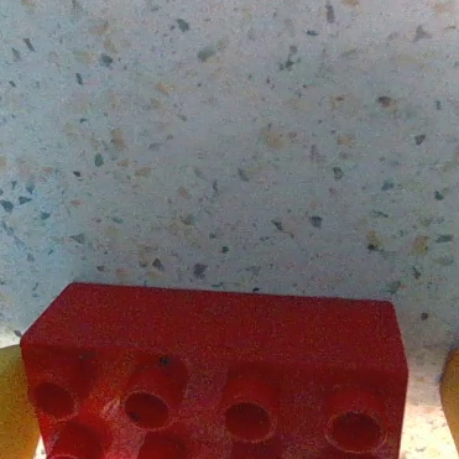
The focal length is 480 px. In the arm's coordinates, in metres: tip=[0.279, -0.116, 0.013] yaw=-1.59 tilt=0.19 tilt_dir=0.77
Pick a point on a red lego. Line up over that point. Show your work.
Red lego: at (165, 391)
Where the gripper would land: (243, 372)
Gap right in the picture ≈ -0.009 m
Gap up in the picture ≈ 0.009 m (as if seen from straight overhead; perspective puts the point's pixel below the landing spot)
Picture right, in the arm's axes = (cos(yaw), sin(yaw)) = (cos(-1.59), sin(-1.59)) = (-0.019, -1.000)
Picture up, in the arm's axes = (-sin(yaw), cos(yaw)) = (1.000, -0.019)
Move = gap right * picture right + gap up * picture up = -0.009 * (-0.019, -1.000) + 0.009 * (1.000, -0.019) = (0.009, 0.009) m
Goal = tip + move = (0.279, -0.116) + (0.009, 0.009) = (0.288, -0.107) m
Length of the move = sqrt(0.009^2 + 0.009^2) = 0.013 m
Lined up to begin with (within 0.02 m)? 0.013 < 0.02, so yes
